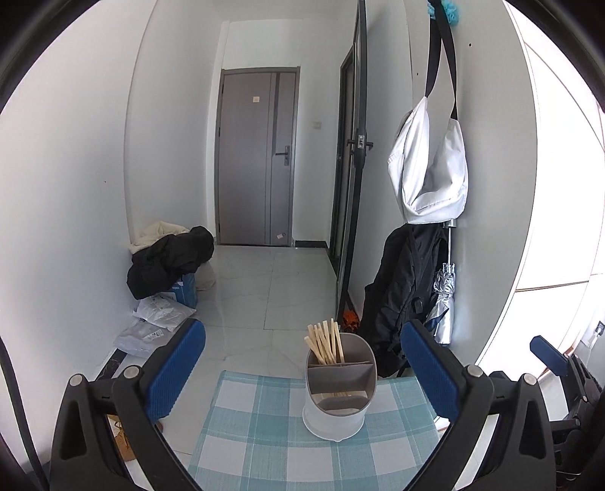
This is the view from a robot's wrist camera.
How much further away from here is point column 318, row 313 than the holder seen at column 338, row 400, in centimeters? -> 113.7 cm.
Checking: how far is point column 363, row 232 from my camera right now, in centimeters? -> 122.0 cm.
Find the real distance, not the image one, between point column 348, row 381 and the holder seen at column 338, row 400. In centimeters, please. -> 4.5 cm.
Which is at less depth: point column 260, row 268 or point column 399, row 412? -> Point column 399, row 412.
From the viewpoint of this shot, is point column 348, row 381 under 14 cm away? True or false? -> False.
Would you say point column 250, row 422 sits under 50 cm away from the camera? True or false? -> True.
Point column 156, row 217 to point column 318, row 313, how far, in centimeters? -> 123.9 cm.
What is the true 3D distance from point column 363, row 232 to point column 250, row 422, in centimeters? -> 106.6 cm.
